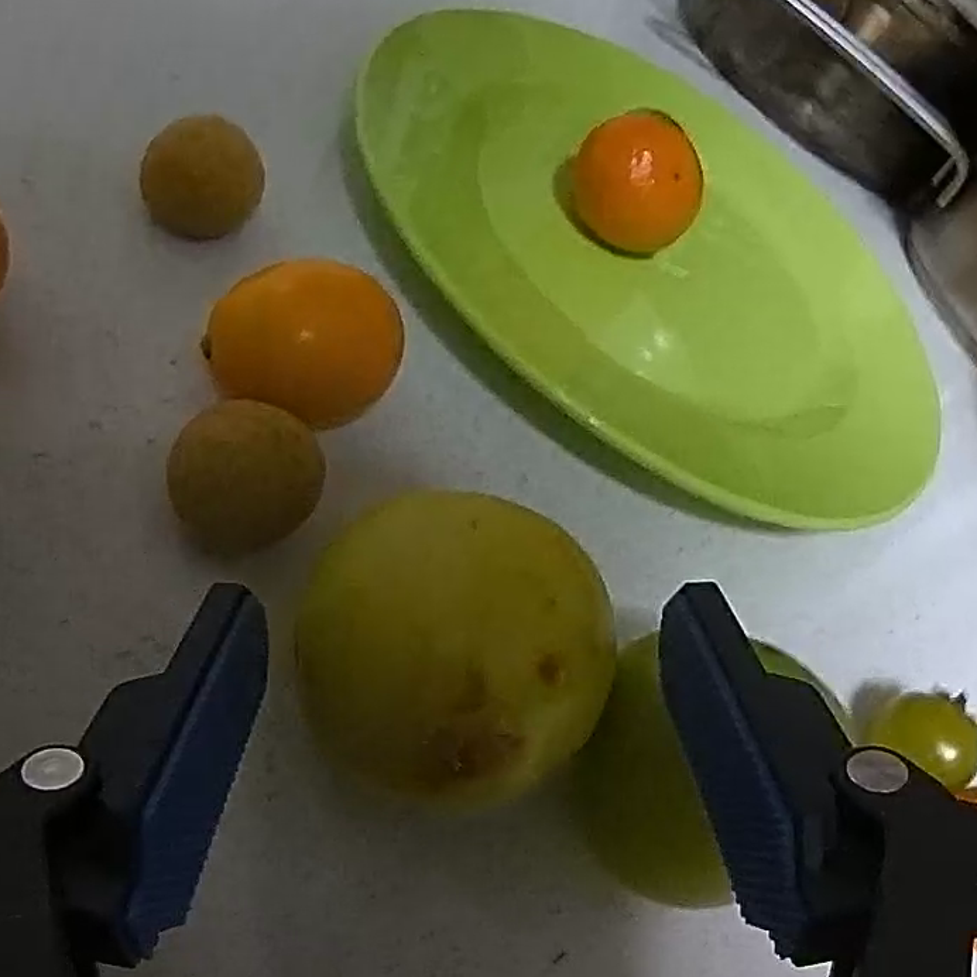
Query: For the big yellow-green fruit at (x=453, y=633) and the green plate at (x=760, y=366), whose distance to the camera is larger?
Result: The green plate
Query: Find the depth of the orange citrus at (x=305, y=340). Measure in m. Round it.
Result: 0.16 m
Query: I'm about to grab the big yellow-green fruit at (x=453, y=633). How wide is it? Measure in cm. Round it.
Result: 4 cm
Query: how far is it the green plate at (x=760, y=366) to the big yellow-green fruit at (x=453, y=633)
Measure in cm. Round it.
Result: 18 cm
